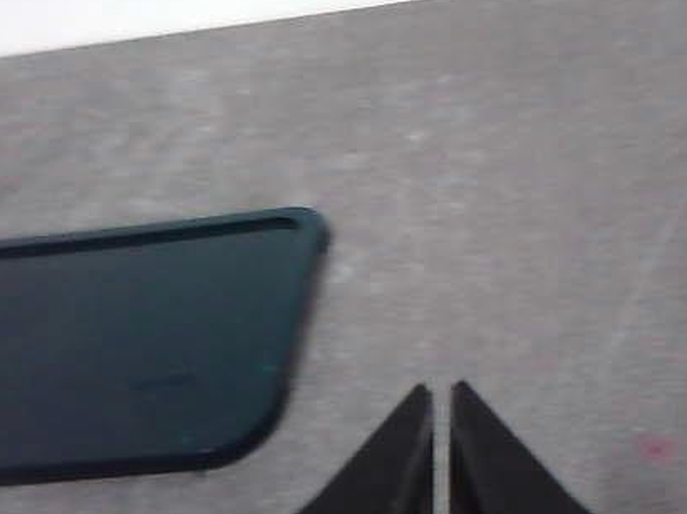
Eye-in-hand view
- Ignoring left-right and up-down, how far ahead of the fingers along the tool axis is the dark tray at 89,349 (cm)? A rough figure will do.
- Still 19 centimeters.
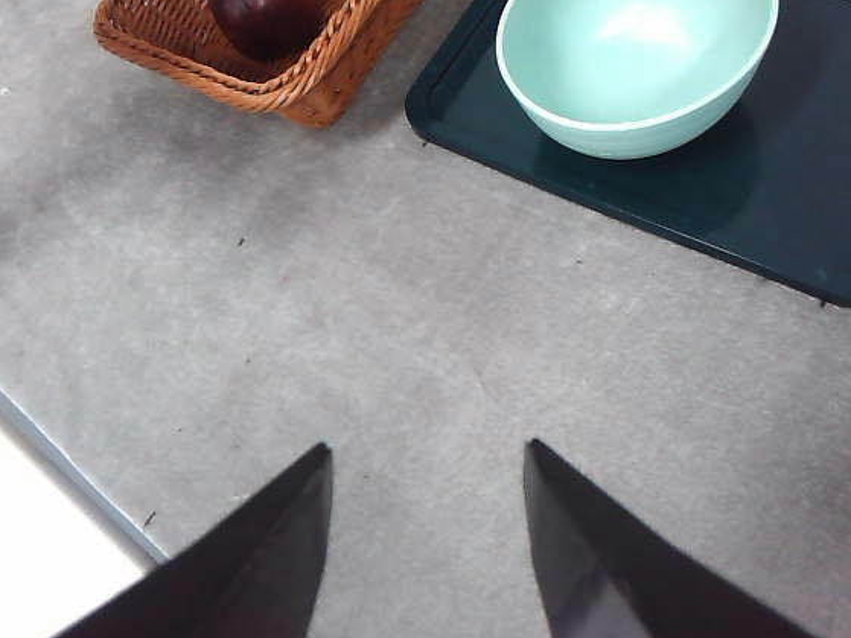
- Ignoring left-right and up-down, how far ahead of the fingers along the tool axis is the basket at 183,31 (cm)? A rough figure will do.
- Still 40 centimeters.
